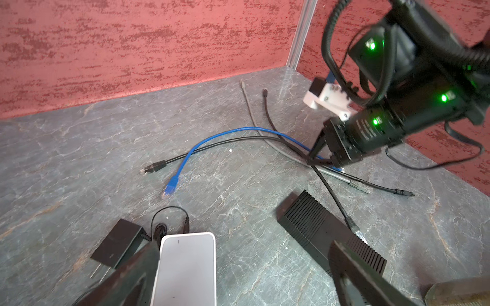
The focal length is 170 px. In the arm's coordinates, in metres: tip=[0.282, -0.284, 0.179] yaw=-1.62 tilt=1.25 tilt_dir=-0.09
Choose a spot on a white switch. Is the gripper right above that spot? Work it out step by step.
White switch: at (185, 270)
Going straight down, the gripper lands at: (224, 298)
Offset right in the image ≈ -0.049 m
Offset up in the image ≈ 0.022 m
Image right, in the arm's axes = (cos(yaw), sin(yaw)) = (cos(-1.62), sin(-1.62)) = (-0.049, -0.999)
Image up, in the arm's axes = (-sin(yaw), cos(yaw)) = (0.999, -0.049)
Move = offset right × image right + offset up × image up = -0.049 × (-0.049, -0.999) + 0.022 × (0.999, -0.049) = (0.024, 0.048) m
New position = tip + move = (0.282, -0.284) + (0.024, 0.048) = (0.306, -0.236) m
Distance to move = √(0.024² + 0.048²) = 0.054 m
Lined up (within 0.02 m)? 0.054 ≥ 0.02, so no
